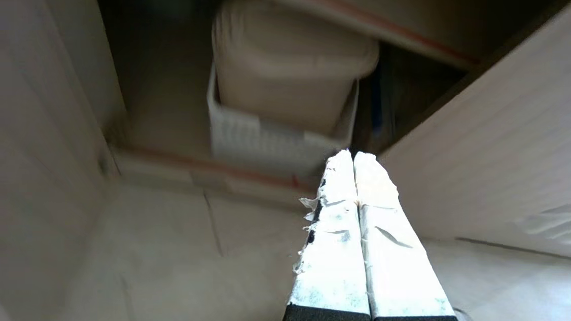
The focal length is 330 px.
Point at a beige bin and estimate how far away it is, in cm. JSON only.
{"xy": [291, 60], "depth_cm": 45.8}
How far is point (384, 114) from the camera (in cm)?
64.1
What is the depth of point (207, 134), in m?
0.70
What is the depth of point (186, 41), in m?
0.77
